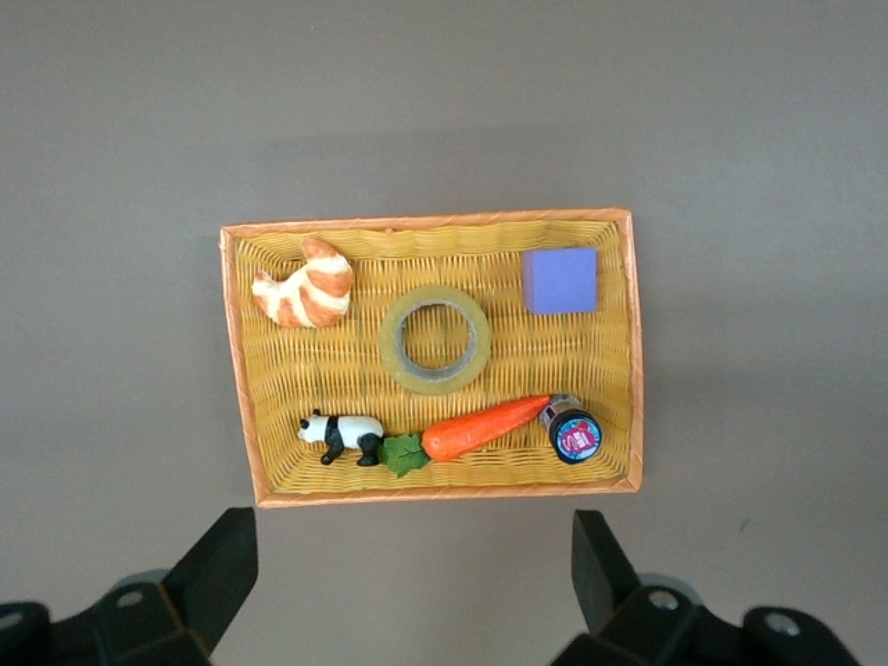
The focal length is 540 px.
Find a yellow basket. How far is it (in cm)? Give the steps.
Location: (292, 371)
Edges: (235, 367), (639, 348)
Span in pixels = sqrt((639 - 235)^2 + (367 - 348)^2) = 404 px
True span: about 39.6 cm
Distance = focal length * true span / span in pixels = 540 * 39.6 / 404 = 52.9 cm
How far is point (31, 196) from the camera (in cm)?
56.6
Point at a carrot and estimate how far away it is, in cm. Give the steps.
Location: (451, 437)
Edges: (424, 450), (541, 395)
Span in pixels = sqrt((541 - 424)^2 + (450 - 395)^2) = 129 px
True span: about 13.8 cm
Distance = focal length * true span / span in pixels = 540 * 13.8 / 129 = 57.8 cm
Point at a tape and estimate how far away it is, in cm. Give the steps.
Location: (421, 380)
Edges: (380, 340), (490, 340)
Span in pixels = 490 - 380 = 110 px
True span: about 10.9 cm
Distance = focal length * true span / span in pixels = 540 * 10.9 / 110 = 53.5 cm
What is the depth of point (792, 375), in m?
0.597
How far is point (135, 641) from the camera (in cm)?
8.8
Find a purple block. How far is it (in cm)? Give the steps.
Location: (559, 285)
Edges: (523, 281), (595, 281)
Span in pixels = 595 - 523 = 72 px
True span: about 6.9 cm
Distance = focal length * true span / span in pixels = 540 * 6.9 / 72 = 51.8 cm
